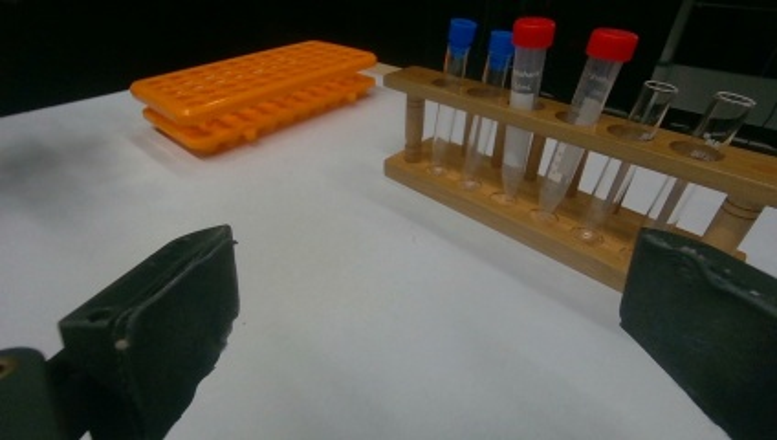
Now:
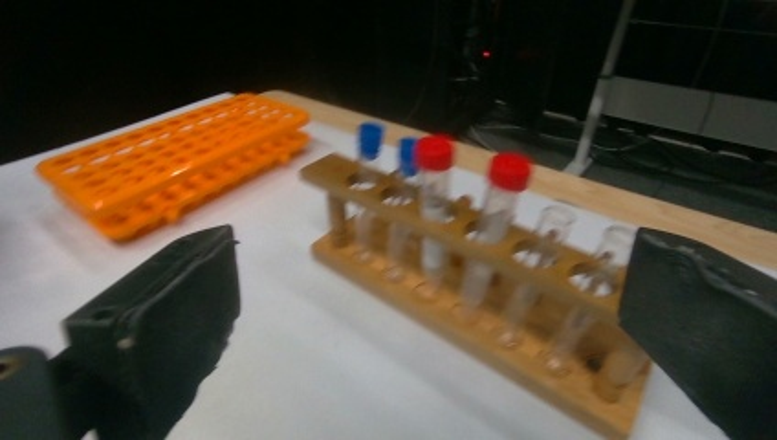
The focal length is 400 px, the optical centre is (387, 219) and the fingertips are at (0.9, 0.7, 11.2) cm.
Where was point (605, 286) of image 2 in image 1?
[709, 156]
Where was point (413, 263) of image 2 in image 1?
[487, 175]
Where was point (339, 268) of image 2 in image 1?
[412, 183]
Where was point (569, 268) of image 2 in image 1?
[667, 144]
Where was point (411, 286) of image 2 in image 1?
[486, 194]
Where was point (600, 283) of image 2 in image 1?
[702, 153]
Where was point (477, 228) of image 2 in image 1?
[567, 114]
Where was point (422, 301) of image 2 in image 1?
[498, 206]
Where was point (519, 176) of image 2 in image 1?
[624, 46]
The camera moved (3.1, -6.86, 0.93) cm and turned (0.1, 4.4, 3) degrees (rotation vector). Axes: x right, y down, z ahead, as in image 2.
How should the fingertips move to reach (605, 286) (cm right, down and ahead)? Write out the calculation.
In image 1: (709, 156)
Lens distortion: small
Without the rotation = (709, 156) rotated by (-0.1, -4.4, -3) degrees = (658, 145)
Parallax in y = 145 - 286 = -141 px
Pixels from centre = 145 - 219 = -74 px
Depth = (focal length * move down - pixels from centre * move ahead) / parallax = (400 * (-6.86) - (-74) * 0.93) / (-141) = (-2744 - (-68.82)) / (-141) = -2675.18 / (-141) = 19.0 cm
Right of the camera = (x - centre x) * depth / focal length = (605 - 387) * 19.0 / 400 = 10.4 cm
Down from the camera = (y - centre y) * depth / focal length = (286 - 219) * 19.0 / 400 = 3.2 cm
From the fingertips = (right, down, depth) - fingertips = (10.4, 3.2, 19.0) - (0.9, 0.7, 11.2) = (9.5, 2.5, 7.8) cm
Would the fingertips close on that exact spot? no
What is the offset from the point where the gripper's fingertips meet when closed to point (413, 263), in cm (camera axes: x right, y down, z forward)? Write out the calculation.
In image 1: (487, 175)
Lens distortion: small
Without the rotation = (487, 175) rotated by (-0.1, -4.4, -3) degrees = (453, 172)
Parallax in y = 172 - 263 = -91 px
Pixels from centre = 172 - 219 = -47 px
Depth = (focal length * move down - pixels from centre * move ahead) / parallax = (400 * (-6.86) - (-47) * 0.93) / (-91) = (-2744 - (-43.71)) / (-91) = -2700.29 / (-91) = 29.7 cm
Right of the camera = (x - centre x) * depth / focal length = (413 - 387) * 29.7 / 400 = 1.9 cm
Down from the camera = (y - centre y) * depth / focal length = (263 - 219) * 29.7 / 400 = 3.3 cm
From the fingertips = (right, down, depth) - fingertips = (1.9, 3.3, 29.7) - (0.9, 0.7, 11.2) = (1.0, 2.6, 18.5) cm
Would the fingertips close on that exact spot? no
